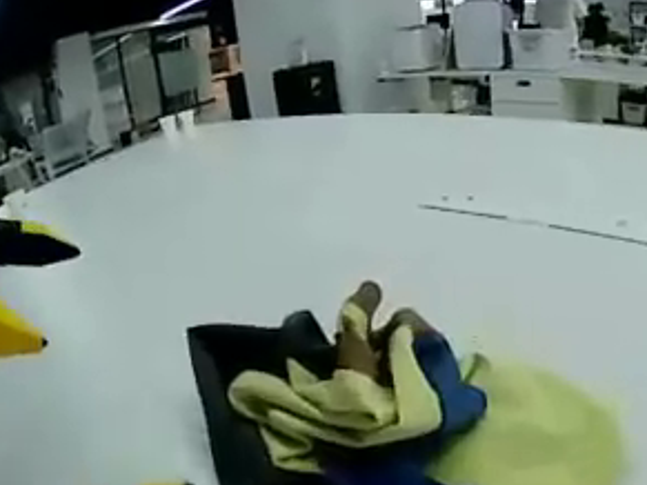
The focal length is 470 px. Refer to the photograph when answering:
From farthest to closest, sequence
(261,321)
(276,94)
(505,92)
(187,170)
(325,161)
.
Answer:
(276,94), (505,92), (187,170), (325,161), (261,321)

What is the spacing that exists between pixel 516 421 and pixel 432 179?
0.515 metres

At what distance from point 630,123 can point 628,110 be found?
0.134 m

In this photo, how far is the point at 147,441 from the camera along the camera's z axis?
0.293m

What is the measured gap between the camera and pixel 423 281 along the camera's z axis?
1.391 feet

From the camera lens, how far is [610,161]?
0.669m

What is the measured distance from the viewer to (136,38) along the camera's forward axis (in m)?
5.585

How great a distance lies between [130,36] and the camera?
5.530 m

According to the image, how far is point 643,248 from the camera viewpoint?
15.75 inches

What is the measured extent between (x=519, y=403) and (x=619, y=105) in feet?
14.655

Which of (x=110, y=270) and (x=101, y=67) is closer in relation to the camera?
(x=110, y=270)

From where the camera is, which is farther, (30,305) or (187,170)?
(187,170)

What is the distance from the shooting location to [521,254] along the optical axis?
17.22 inches

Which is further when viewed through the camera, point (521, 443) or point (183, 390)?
point (183, 390)

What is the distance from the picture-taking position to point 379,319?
1.248ft

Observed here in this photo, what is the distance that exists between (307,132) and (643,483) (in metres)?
1.177

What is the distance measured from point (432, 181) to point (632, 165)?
339mm

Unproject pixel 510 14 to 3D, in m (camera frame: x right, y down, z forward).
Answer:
(0.932, -1.238, 2.130)

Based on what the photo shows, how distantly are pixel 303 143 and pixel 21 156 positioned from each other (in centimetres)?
458.8

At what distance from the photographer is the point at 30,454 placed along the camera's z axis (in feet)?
0.958

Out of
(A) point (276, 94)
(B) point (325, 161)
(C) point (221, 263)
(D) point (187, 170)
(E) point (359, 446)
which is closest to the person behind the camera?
(E) point (359, 446)

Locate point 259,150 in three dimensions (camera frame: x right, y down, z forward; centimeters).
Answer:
(-16.3, -22.7, 113.8)

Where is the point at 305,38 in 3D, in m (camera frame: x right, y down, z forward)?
(-0.146, -1.235, 2.663)
